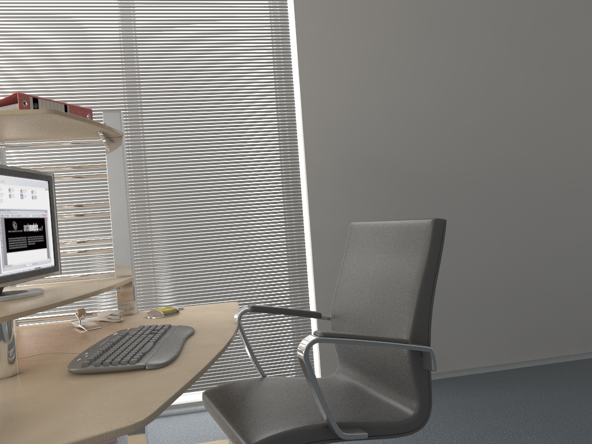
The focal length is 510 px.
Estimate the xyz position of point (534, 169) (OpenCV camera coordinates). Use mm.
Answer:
(1571, -345, 3378)

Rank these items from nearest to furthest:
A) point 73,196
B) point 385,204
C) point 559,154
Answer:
point 73,196, point 385,204, point 559,154

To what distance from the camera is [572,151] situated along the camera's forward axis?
135 inches

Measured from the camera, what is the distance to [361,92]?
10.4ft

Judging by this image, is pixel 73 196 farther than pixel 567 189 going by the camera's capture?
No

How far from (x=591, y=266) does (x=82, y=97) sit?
3.41 meters

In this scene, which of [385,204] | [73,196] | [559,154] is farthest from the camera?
[559,154]

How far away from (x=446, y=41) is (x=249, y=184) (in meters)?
1.56

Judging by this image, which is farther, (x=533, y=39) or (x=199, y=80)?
(x=533, y=39)

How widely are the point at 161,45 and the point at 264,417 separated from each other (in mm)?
2389

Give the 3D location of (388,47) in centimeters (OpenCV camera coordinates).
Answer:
(58, -109, 320)

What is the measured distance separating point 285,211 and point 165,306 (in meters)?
0.91

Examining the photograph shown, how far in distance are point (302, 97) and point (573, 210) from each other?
196 centimetres

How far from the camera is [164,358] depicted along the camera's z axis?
4.27ft

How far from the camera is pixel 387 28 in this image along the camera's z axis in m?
3.20

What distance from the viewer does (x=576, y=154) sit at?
135 inches

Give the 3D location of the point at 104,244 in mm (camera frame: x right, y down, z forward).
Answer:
(-1105, 132, 2964)

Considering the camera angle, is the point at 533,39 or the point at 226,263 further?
the point at 533,39

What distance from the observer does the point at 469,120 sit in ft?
10.8

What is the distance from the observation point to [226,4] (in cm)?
310

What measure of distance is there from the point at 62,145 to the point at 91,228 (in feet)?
3.16

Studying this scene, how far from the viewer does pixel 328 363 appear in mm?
3125

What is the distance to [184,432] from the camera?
2.68 metres
